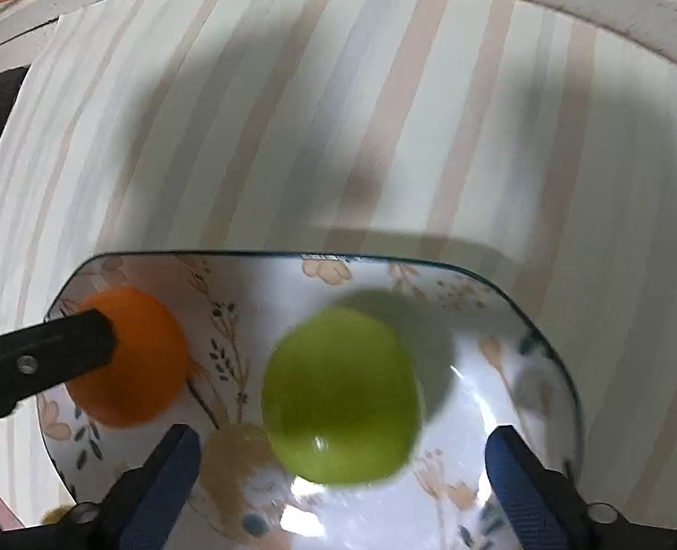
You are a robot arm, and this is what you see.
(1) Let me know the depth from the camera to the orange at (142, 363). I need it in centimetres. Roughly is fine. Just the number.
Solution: 15
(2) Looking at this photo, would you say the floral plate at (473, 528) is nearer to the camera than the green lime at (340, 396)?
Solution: No
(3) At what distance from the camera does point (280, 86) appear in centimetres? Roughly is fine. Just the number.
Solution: 19
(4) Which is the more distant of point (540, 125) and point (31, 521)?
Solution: point (31, 521)
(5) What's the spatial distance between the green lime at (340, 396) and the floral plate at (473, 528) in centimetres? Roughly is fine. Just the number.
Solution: 9
